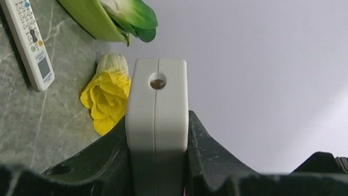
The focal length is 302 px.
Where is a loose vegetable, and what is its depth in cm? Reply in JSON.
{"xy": [107, 96], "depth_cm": 64.8}
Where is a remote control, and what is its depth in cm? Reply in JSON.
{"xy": [156, 115], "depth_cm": 9.7}
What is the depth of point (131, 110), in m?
0.098
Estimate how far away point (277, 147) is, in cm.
87.0
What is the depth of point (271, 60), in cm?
93.0
